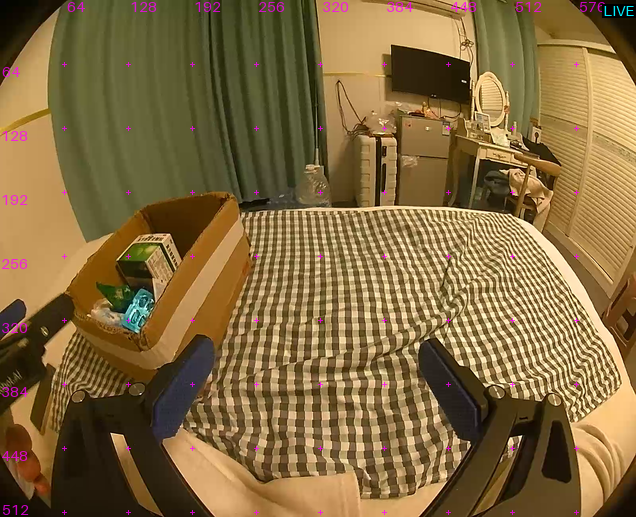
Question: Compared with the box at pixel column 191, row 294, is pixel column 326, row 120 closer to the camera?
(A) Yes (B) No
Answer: (B)

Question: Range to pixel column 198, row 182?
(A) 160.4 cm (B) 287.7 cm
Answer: (A)

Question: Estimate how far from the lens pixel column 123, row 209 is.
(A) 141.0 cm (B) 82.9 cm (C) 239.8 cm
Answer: (B)

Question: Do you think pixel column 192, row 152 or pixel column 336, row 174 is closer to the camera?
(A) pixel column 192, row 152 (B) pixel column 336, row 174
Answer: (A)

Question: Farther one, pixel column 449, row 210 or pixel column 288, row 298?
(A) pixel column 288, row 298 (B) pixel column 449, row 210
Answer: (B)

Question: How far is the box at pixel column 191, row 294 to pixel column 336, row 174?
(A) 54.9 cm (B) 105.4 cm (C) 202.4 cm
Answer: (C)

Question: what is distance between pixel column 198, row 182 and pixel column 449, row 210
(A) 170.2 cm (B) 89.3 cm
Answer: (A)

